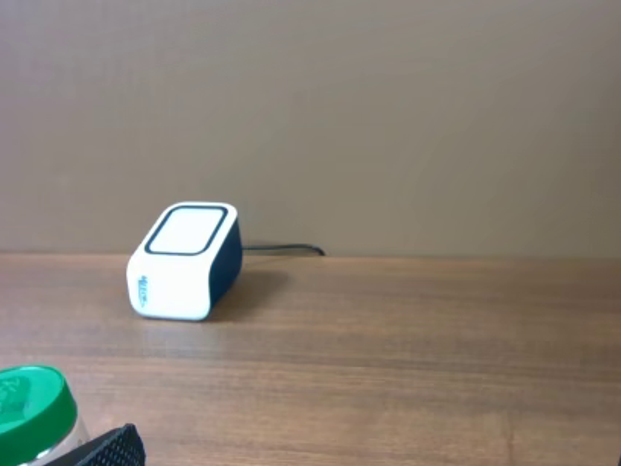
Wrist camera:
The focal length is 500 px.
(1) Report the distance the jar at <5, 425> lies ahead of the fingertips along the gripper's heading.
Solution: approx. 4.8 in
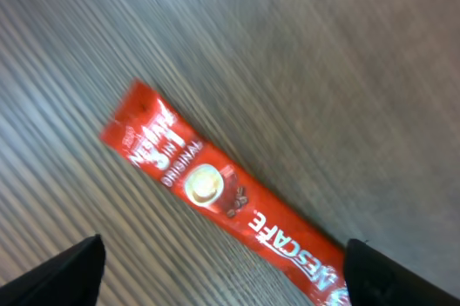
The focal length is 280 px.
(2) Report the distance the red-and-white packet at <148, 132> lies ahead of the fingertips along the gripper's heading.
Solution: approx. 1.8 in
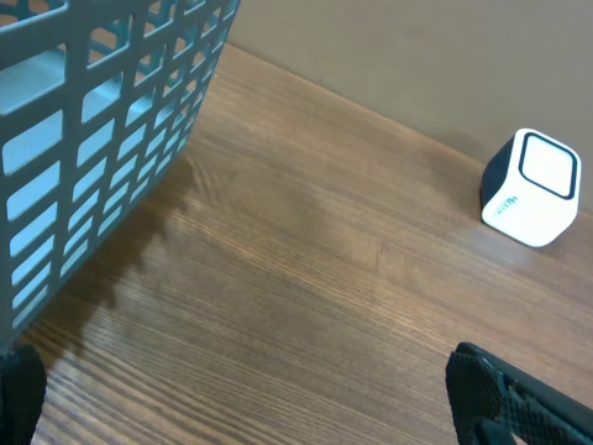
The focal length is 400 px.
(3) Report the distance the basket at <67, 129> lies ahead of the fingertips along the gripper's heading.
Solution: approx. 2.6 in
